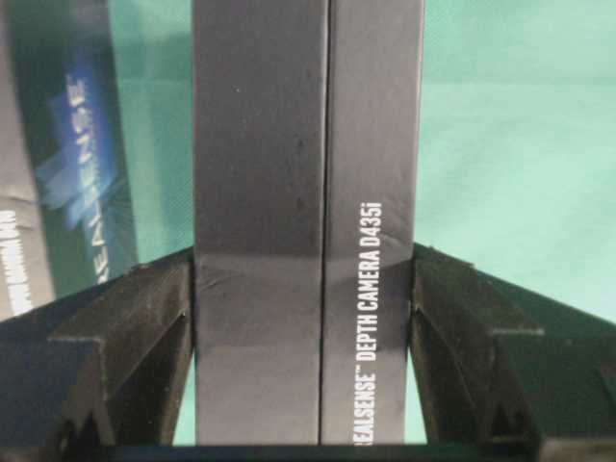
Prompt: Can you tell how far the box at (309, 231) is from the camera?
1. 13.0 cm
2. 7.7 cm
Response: 1.

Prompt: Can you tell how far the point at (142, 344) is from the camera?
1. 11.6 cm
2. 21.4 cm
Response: 1.

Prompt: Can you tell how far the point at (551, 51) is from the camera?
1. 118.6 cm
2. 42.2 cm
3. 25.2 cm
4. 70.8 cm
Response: 3.

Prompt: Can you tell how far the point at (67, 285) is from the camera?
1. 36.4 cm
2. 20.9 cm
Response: 2.

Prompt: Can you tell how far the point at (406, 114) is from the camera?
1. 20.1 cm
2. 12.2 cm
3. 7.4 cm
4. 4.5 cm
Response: 2.

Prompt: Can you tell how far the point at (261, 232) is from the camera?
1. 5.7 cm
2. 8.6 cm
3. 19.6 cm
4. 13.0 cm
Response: 4.

